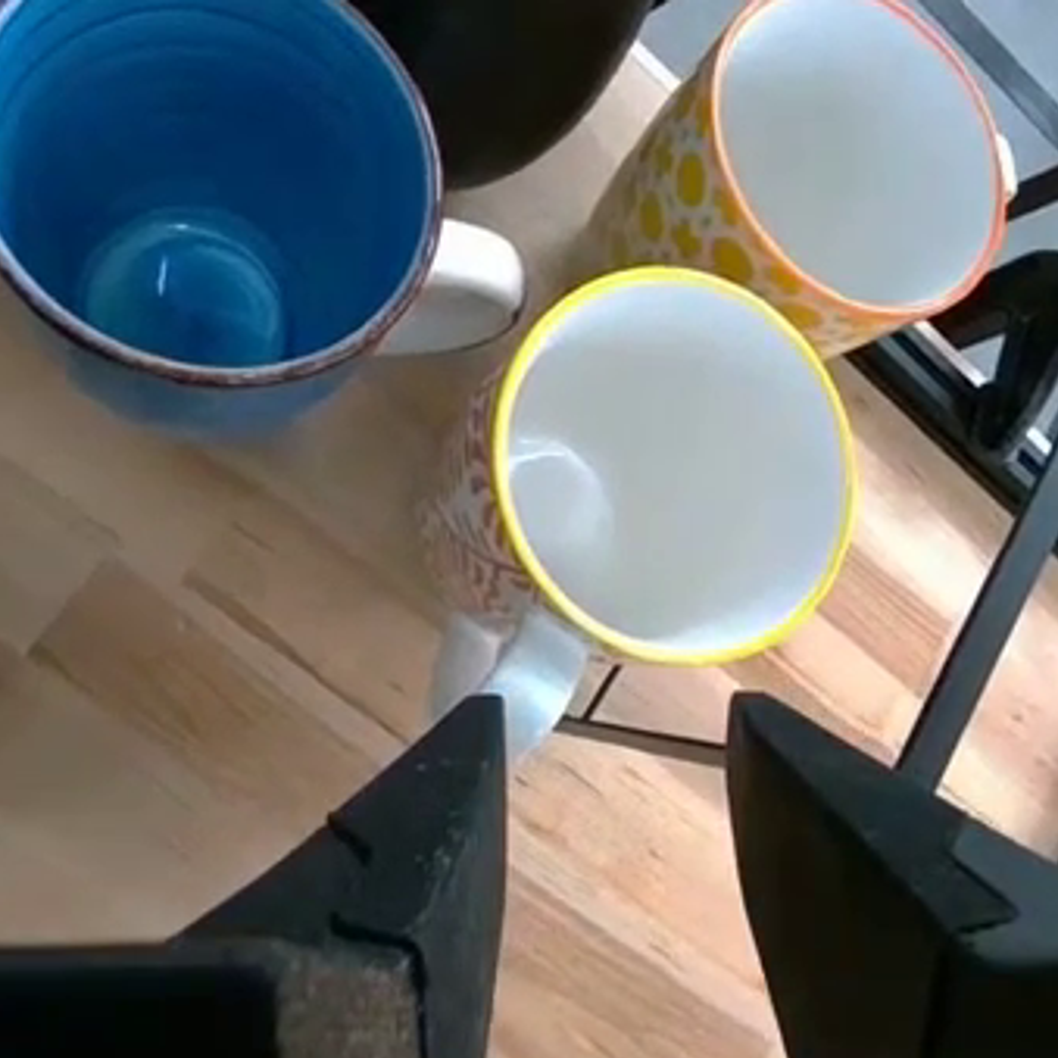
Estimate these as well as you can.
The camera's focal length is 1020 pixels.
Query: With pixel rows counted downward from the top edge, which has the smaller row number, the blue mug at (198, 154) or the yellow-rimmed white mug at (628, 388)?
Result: the blue mug
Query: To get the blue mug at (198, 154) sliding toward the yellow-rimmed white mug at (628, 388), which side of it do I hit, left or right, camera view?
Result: left
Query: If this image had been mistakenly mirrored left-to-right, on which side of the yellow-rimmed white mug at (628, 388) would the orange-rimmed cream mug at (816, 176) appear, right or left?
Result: left
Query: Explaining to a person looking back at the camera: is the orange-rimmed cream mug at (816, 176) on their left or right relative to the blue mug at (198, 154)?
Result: left
